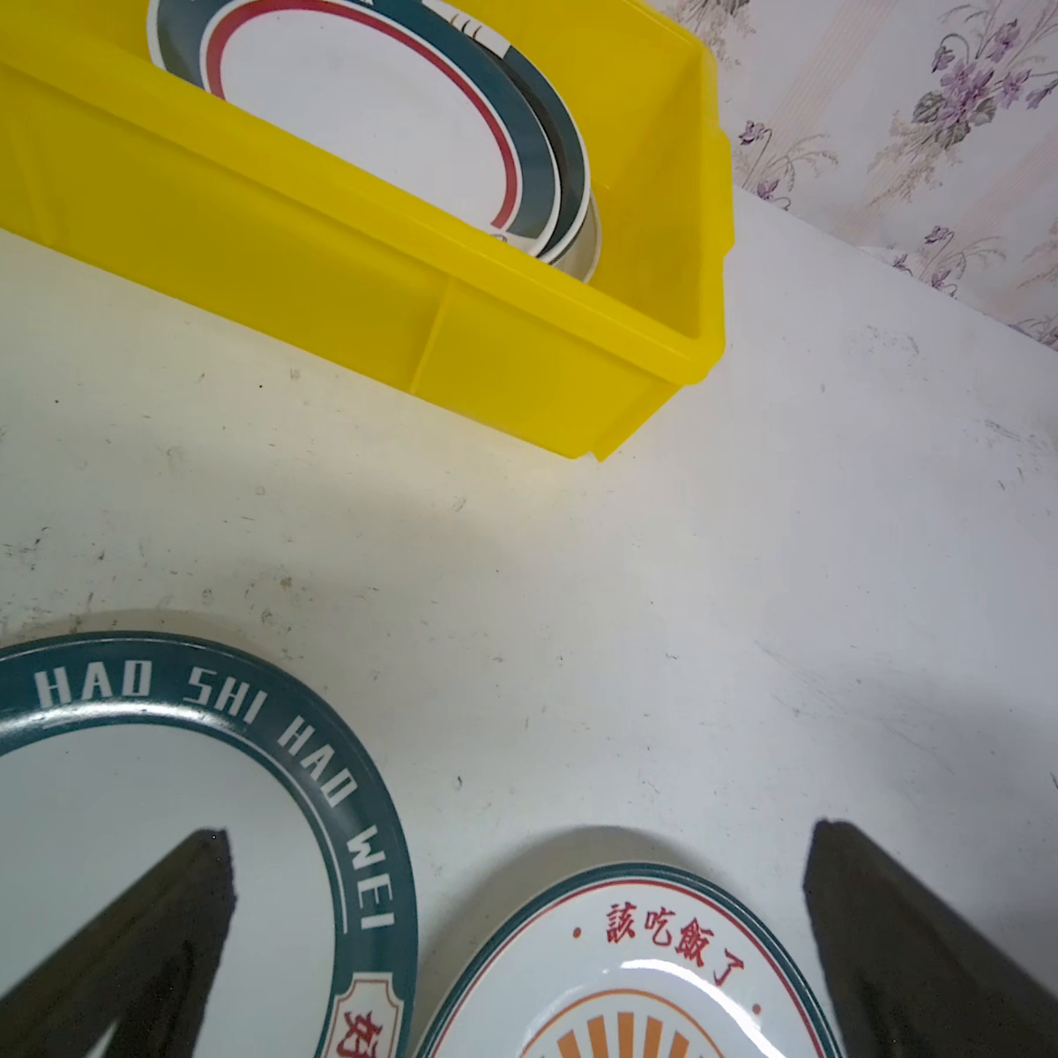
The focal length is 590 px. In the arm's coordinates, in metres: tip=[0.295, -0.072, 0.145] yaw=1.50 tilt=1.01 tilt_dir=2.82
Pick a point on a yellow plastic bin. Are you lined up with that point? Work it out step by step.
Yellow plastic bin: pixel (3, 104)
Where the gripper would land, going straight down: (384, 866)
Error right in the image ≈ -0.152 m
Error up in the image ≈ 0.200 m
Image right, in the arm's axes = (cos(yaw), sin(yaw)) = (cos(1.50), sin(1.50)) = (0.071, 0.997)
Image up, in the arm's axes = (-sin(yaw), cos(yaw)) = (-0.997, 0.071)
Move = error right * image right + error up * image up = -0.152 * (0.071, 0.997) + 0.200 * (-0.997, 0.071) = (-0.210, -0.137) m
Goal = tip + move = (0.295, -0.072) + (-0.210, -0.137) = (0.085, -0.209) m
Length of the move = sqrt((-0.210)^2 + (-0.137)^2) = 0.251 m
Lined up (within 0.02 m)? 0.251 >= 0.02, so no
